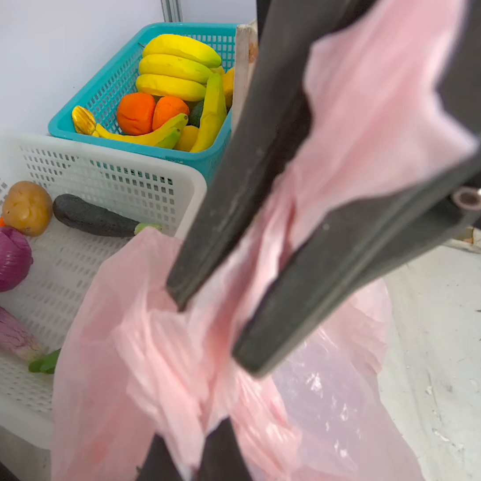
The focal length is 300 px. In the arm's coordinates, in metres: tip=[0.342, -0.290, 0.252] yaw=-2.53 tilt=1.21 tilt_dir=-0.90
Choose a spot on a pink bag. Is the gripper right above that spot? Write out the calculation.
Pink bag: pixel (176, 381)
Going straight down, the gripper lands at: (233, 462)
Error right in the image ~ -0.002 m
Error up in the image ~ -0.003 m
Image right, in the arm's axes = (cos(yaw), sin(yaw)) = (cos(-2.53), sin(-2.53)) = (-0.819, -0.574)
Image up, in the arm's axes = (-sin(yaw), cos(yaw)) = (0.574, -0.819)
Move = error right * image right + error up * image up = -0.002 * (-0.819, -0.574) + (-0.003) * (0.574, -0.819) = (0.000, 0.004) m
Goal = tip + move = (0.342, -0.290) + (0.000, 0.004) = (0.342, -0.286) m
Distance to move = sqrt(0.000**2 + 0.004**2) = 0.004 m
Lined up (within 0.02 m)? 0.004 < 0.02, so yes
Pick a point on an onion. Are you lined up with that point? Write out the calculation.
Onion: pixel (2, 260)
Going straight down, the gripper lands at: (233, 462)
Error right in the image ~ -0.250 m
Error up in the image ~ 0.175 m
Image right, in the arm's axes = (cos(yaw), sin(yaw)) = (cos(-2.53), sin(-2.53)) = (-0.819, -0.574)
Image up, in the arm's axes = (-sin(yaw), cos(yaw)) = (0.574, -0.819)
Move = error right * image right + error up * image up = -0.250 * (-0.819, -0.574) + 0.175 * (0.574, -0.819) = (0.305, 0.000) m
Goal = tip + move = (0.342, -0.290) + (0.305, 0.000) = (0.647, -0.290) m
Distance to move = sqrt(0.305**2 + 0.000**2) = 0.305 m
Lined up (within 0.02 m)? 0.305 >= 0.02, so no
